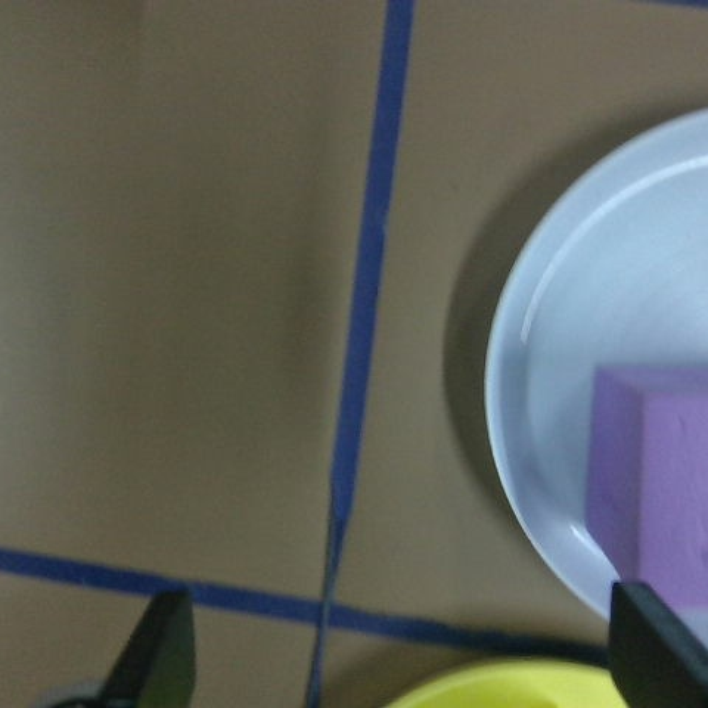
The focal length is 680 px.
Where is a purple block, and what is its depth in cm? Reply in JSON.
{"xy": [701, 500], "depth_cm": 21.1}
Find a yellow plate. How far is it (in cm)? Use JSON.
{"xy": [500, 685], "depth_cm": 26.3}
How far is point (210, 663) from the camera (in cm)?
27.9
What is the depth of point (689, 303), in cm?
24.8
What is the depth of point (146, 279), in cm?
26.7
